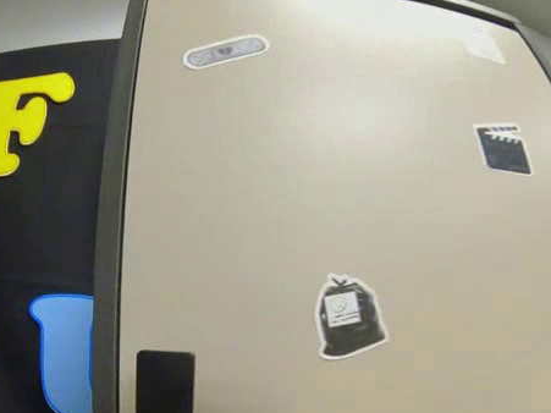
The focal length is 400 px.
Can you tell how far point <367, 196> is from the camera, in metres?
0.239 meters
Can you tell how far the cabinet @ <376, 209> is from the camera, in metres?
0.237 meters
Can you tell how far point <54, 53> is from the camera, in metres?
0.649 meters
